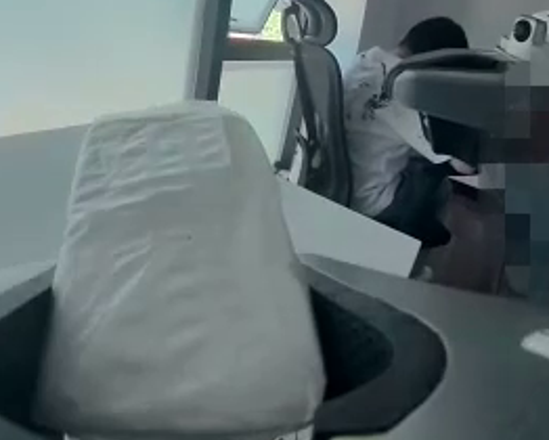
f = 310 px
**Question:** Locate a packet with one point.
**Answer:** (x=174, y=269)

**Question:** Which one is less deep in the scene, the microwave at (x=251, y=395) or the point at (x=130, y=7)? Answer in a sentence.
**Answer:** I can't see the microwave here.

